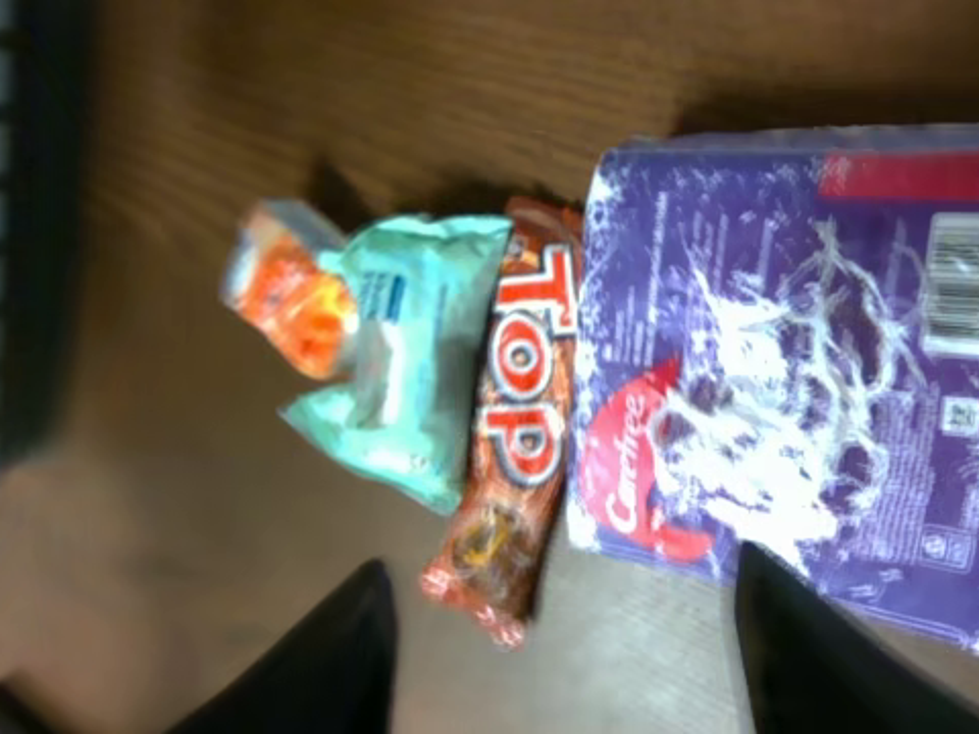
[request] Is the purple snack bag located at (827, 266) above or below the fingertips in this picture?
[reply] The purple snack bag located at (827, 266) appears above the fingertips in the picture.
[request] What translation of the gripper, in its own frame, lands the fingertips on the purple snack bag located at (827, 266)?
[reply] The displacement from the fingertips to the purple snack bag located at (827, 266) in the end-effector frame is 69 millimeters to the right, 25 millimeters up and 88 millimeters forward.
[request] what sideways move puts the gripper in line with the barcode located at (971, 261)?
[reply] The arm's lateral step to align the jaws with the barcode located at (971, 261) is 97 millimeters to the right.
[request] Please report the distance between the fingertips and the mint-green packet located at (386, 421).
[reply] Measured from the fingertips, the mint-green packet located at (386, 421) is 174 millimeters away.
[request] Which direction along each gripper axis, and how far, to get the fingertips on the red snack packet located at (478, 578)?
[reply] The hand-frame displacement from the fingertips to the red snack packet located at (478, 578) is 28 millimeters to the left, 117 millimeters down and 133 millimeters forward.
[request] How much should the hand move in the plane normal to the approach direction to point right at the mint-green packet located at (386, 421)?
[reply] The sideways and vertical offset from the gripper's axis to the mint-green packet located at (386, 421) is 63 millimeters to the left and 56 millimeters down.
